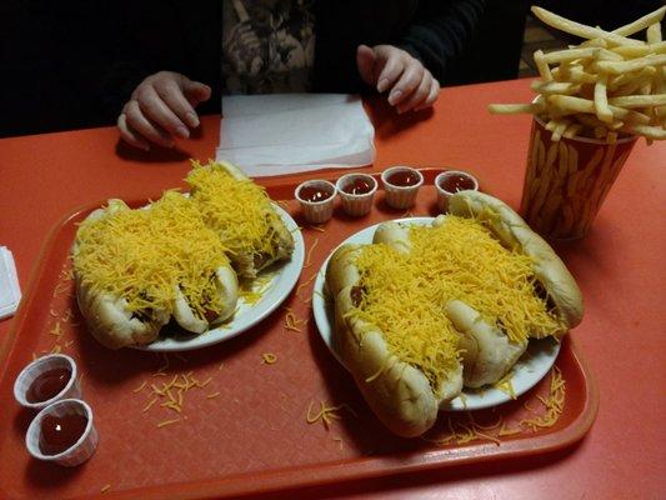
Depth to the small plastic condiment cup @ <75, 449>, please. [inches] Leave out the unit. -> 19.0
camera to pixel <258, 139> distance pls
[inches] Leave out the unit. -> 30.2
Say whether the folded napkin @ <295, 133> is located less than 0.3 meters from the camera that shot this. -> Nope.
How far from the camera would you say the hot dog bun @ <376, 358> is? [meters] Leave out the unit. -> 0.490
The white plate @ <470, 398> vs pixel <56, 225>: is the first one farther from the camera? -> Nope.
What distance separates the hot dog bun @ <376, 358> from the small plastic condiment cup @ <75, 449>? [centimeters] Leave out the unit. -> 20.0
